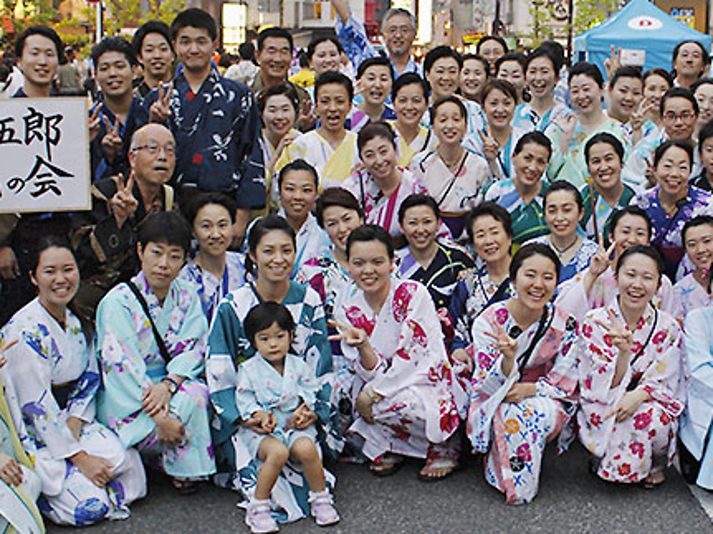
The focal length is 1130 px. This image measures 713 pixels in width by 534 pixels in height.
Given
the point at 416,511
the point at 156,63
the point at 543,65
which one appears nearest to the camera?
the point at 416,511

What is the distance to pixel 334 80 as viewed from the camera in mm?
6558

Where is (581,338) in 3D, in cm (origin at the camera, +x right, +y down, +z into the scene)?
(105, 33, 520)

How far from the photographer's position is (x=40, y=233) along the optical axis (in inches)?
219

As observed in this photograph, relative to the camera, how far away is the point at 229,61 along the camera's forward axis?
12540 mm

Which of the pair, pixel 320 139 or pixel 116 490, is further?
pixel 320 139

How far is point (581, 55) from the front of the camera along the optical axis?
22093 millimetres

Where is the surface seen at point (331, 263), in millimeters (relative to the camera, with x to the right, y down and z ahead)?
(-123, -17, 5729)

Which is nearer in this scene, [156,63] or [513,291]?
[513,291]

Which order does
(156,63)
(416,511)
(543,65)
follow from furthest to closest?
1. (543,65)
2. (156,63)
3. (416,511)

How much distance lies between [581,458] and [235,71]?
622 cm

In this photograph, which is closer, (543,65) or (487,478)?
(487,478)

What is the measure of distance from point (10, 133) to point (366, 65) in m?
2.67

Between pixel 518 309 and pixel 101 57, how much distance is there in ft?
8.83

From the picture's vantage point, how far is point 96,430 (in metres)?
4.93

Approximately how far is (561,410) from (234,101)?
8.26 feet

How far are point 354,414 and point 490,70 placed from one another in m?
4.10

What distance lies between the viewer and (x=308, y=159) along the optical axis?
648cm

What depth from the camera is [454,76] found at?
25.7ft

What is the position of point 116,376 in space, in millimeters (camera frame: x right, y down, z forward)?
(-1034, 472, 4997)

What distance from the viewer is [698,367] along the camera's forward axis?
197 inches

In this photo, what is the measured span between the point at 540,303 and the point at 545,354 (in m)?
0.28

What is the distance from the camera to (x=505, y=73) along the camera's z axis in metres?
7.78
